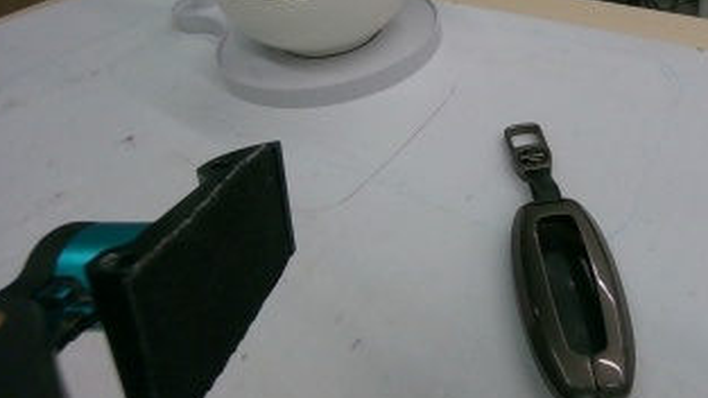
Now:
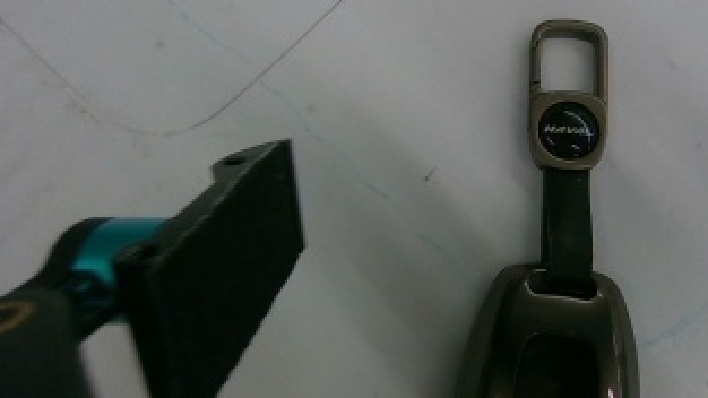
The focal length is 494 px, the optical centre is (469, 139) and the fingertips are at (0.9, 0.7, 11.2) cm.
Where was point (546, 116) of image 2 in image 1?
[521, 154]
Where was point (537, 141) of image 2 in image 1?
[519, 163]
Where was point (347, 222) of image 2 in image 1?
[430, 224]
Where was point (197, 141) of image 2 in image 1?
[342, 209]
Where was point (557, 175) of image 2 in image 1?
[533, 173]
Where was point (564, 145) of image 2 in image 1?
[533, 160]
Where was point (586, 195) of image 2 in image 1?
[550, 177]
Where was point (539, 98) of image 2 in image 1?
[515, 150]
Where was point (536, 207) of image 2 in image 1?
[528, 196]
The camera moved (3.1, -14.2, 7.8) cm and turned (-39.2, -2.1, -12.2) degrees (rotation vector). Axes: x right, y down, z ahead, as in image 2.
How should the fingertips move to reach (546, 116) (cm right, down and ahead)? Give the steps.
In image 1: (521, 154)
Lens distortion: small
Corrected for the turn = (521, 154) rotated by (39.2, 2.1, 12.2) degrees = (593, -219)
Disparity in y = -219 - 116 = -335 px
Pixels from centre = -219 - 139 = -358 px
Depth = (focal length * move down - pixels from centre * move ahead) / disparity = (494 * (-14.2) - (-358) * 7.8) / (-335) = (-7014.8 - (-2792.4)) / (-335) = -4222.4 / (-335) = 12.6 cm
Right of the camera = (x - centre x) * depth / focal length = (546 - 469) * 12.6 / 494 = 2.0 cm
Down from the camera = (y - centre y) * depth / focal length = (116 - 139) * 12.6 / 494 = -0.6 cm
From the fingertips = (right, down, depth) - fingertips = (2.0, -0.6, 12.6) - (0.9, 0.7, 11.2) = (1.1, -1.3, 1.4) cm
Would closing now pinch that exact spot? no
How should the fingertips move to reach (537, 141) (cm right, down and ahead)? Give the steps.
In image 1: (519, 163)
Lens distortion: small
Corrected for the turn = (519, 163) rotated by (39.2, 2.1, 12.2) degrees = (587, -206)
Disparity in y = -206 - 141 = -347 px
Pixels from centre = -206 - 139 = -345 px
Depth = (focal length * move down - pixels from centre * move ahead) / disparity = (494 * (-14.2) - (-345) * 7.8) / (-347) = (-7014.8 - (-2691)) / (-347) = -4323.8 / (-347) = 12.5 cm
Right of the camera = (x - centre x) * depth / focal length = (537 - 469) * 12.5 / 494 = 1.7 cm
Down from the camera = (y - centre y) * depth / focal length = (141 - 139) * 12.5 / 494 = 0.1 cm
From the fingertips = (right, down, depth) - fingertips = (1.7, 0.1, 12.5) - (0.9, 0.7, 11.2) = (0.8, -0.6, 1.3) cm
Would closing now pinch that exact spot? maybe
